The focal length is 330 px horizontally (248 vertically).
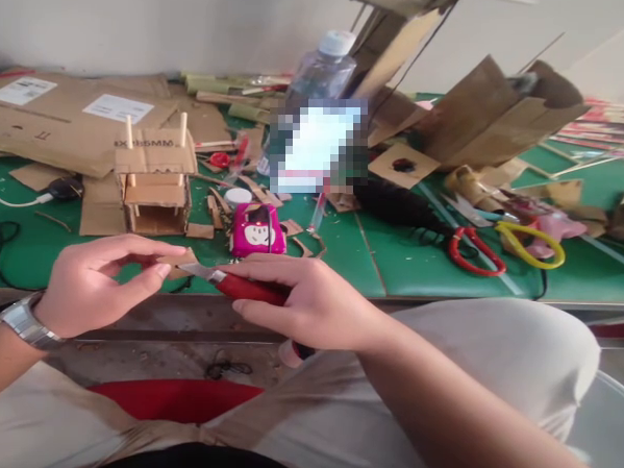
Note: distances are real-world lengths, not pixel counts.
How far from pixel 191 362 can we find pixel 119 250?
0.89m

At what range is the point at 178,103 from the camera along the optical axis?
587 mm

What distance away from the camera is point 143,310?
937 millimetres

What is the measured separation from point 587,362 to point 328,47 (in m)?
0.48

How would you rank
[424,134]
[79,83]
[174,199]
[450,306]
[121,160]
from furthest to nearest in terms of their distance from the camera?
[424,134] > [79,83] > [450,306] > [174,199] > [121,160]

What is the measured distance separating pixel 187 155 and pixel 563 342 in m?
0.43

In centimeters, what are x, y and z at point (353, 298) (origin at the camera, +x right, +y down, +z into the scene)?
(2.8, 6.5, 26.9)

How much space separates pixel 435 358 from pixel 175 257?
21.9cm

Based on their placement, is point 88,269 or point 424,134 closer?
point 88,269

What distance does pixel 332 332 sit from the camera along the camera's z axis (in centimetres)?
25.0

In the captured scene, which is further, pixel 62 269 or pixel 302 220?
pixel 302 220

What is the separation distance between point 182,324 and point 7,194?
2.496ft

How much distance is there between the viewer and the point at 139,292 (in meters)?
0.22

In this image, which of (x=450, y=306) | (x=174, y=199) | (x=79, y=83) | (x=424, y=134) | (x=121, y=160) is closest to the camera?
(x=121, y=160)

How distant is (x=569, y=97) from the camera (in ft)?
2.04

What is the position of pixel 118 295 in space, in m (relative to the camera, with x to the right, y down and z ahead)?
(-0.142, 0.061, 0.214)

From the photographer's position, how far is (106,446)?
291 millimetres

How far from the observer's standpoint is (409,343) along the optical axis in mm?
274

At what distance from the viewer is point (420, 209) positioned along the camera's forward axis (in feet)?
1.75

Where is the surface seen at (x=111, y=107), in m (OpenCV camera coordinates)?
(-0.332, -0.294, 0.510)

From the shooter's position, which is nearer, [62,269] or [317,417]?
[62,269]

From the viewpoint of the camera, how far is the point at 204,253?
1.341 ft

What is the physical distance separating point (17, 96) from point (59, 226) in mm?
366
